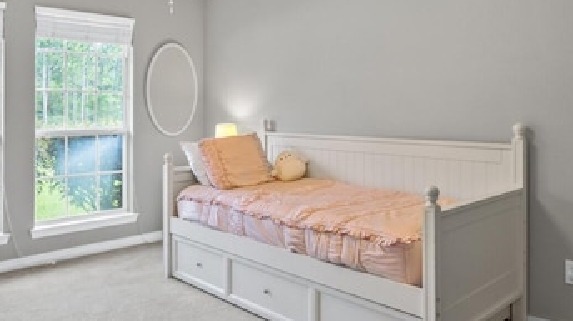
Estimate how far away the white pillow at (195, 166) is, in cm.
368.8
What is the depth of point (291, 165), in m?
3.889
